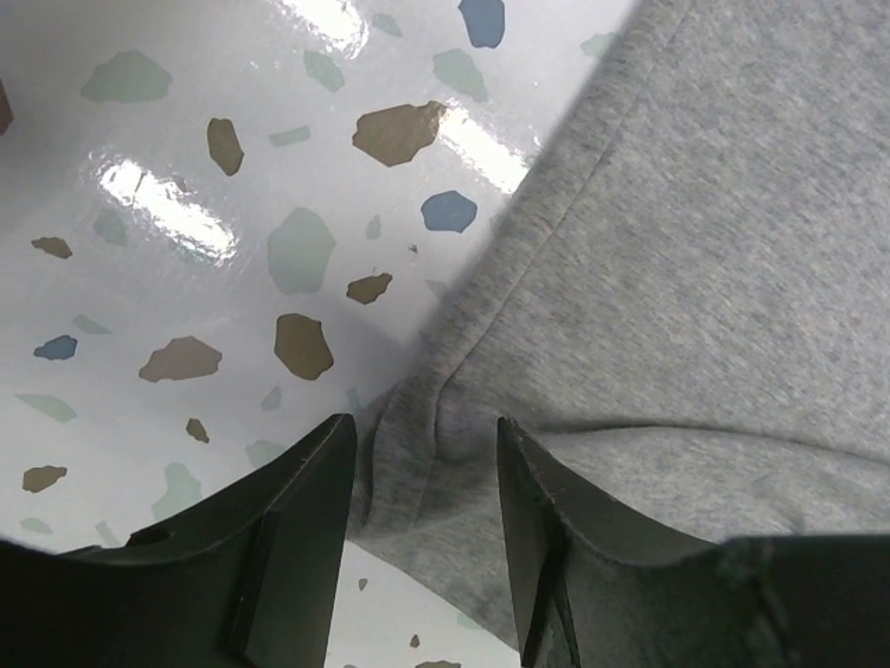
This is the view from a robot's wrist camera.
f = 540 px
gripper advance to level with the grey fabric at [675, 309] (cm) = 4.4
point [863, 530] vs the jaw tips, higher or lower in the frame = lower
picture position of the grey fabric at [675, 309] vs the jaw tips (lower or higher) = higher
